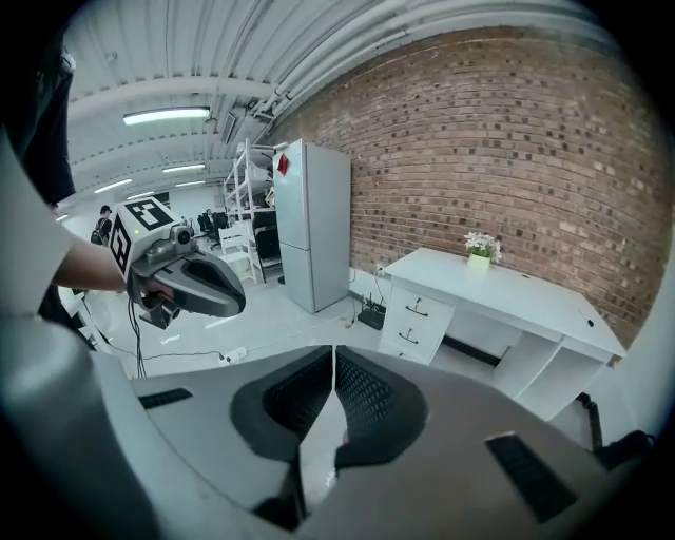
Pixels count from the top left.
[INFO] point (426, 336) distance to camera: 73.0 centimetres
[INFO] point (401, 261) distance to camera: 88.0 centimetres
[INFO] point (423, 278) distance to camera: 66.9 centimetres
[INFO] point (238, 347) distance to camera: 115.1 centimetres
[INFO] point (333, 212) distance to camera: 142.3 centimetres
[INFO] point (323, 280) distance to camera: 157.7 centimetres
